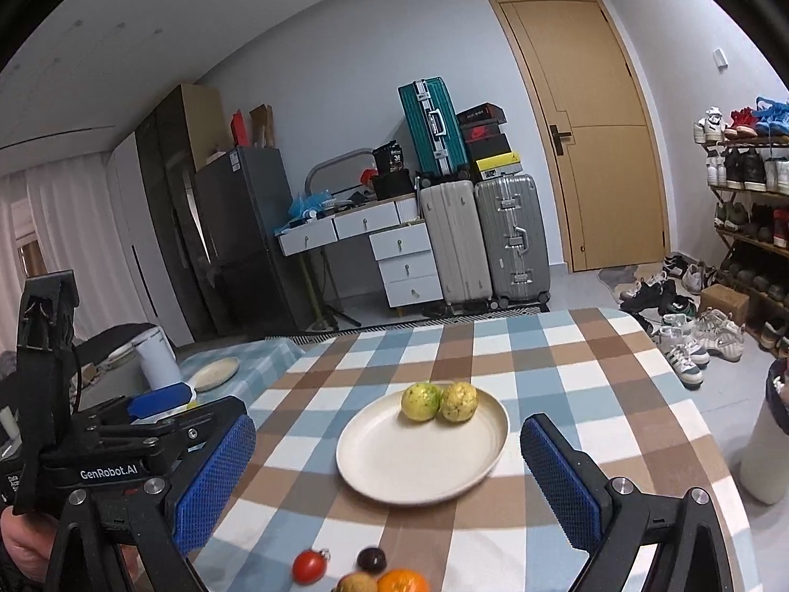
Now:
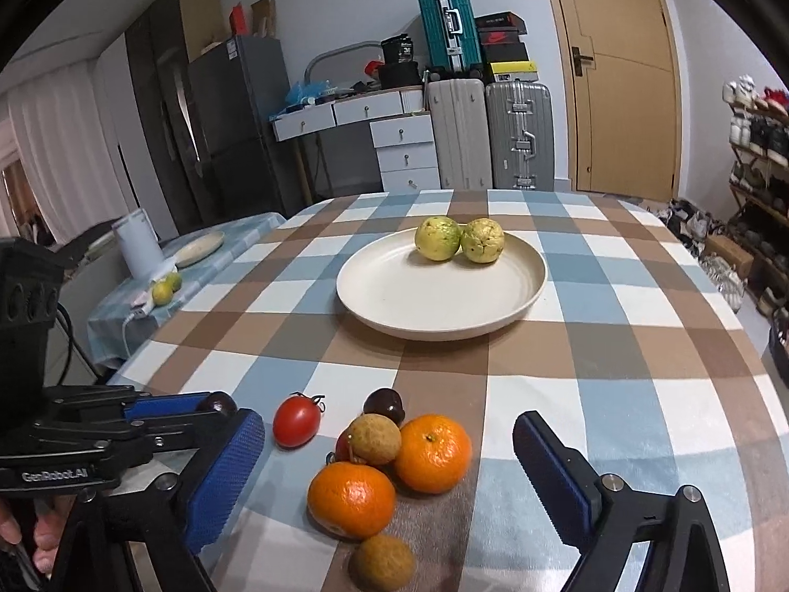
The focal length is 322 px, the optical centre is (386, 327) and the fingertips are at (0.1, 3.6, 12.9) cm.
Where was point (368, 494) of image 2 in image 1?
out of view
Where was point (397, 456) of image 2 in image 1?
out of view
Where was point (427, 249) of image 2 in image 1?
[411, 413]
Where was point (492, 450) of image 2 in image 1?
[449, 588]
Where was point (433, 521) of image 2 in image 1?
out of view
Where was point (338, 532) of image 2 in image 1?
out of view
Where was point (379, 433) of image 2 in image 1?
[360, 587]
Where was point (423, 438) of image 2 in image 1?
[392, 586]
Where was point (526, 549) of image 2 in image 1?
out of view
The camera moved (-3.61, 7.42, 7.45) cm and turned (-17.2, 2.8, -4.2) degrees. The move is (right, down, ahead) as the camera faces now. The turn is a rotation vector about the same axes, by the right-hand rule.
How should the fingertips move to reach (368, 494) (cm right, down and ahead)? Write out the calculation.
Match in image 1: out of view, so can't triangulate
Depth ≈ 13.4 cm
Right of the camera ≈ -0.9 cm
Down from the camera ≈ 7.7 cm
Offset = (right, down, depth) - fingertips = (-0.9, 7.7, 13.4) - (0.1, 3.6, 12.9) = (-1.0, 4.1, 0.5) cm
Between the fingers? no
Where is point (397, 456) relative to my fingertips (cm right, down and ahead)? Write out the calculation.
Match in image 1: out of view, so can't triangulate
Depth ≈ 15.5 cm
Right of the camera ≈ 0.5 cm
Down from the camera ≈ 6.6 cm
Offset = (right, down, depth) - fingertips = (0.5, 6.6, 15.5) - (0.1, 3.6, 12.9) = (0.4, 3.0, 2.6) cm
Between the fingers? no
